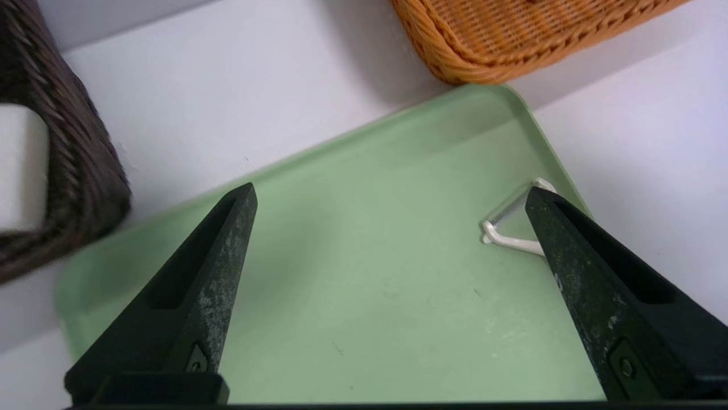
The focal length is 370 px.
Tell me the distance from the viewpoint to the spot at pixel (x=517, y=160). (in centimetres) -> 30.6 centimetres.
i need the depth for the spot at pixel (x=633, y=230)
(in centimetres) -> 30.1 centimetres.
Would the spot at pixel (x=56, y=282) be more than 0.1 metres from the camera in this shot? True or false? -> True.
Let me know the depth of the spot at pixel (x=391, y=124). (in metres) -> 0.302 metres.
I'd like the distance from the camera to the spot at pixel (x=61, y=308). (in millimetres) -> 257 millimetres.
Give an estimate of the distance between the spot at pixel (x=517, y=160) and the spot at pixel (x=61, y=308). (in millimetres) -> 364 millimetres.
